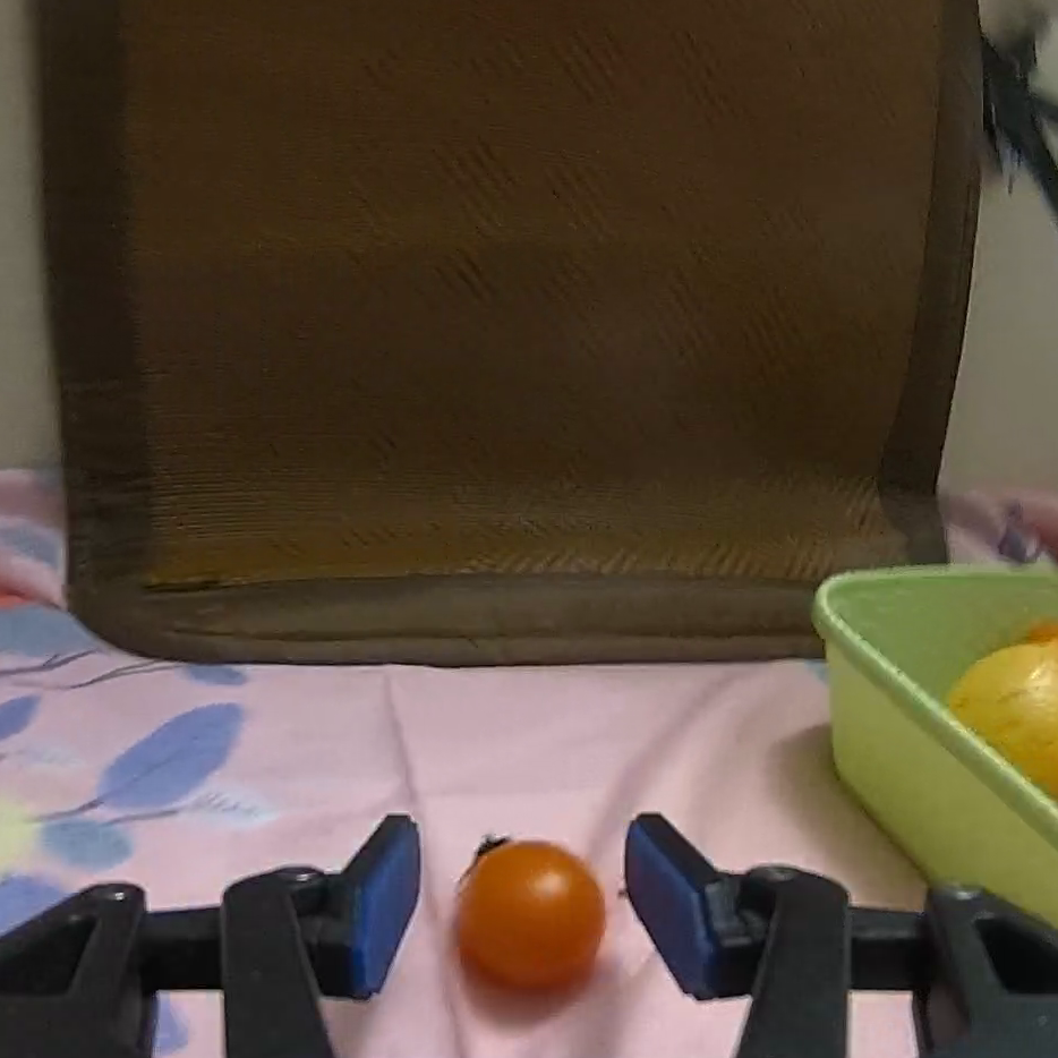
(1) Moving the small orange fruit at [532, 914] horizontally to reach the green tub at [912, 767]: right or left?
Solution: Right
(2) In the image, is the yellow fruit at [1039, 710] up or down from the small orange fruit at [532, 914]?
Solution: Up
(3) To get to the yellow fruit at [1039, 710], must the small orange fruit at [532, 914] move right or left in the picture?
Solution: Right
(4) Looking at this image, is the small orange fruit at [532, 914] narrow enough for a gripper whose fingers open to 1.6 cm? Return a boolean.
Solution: False
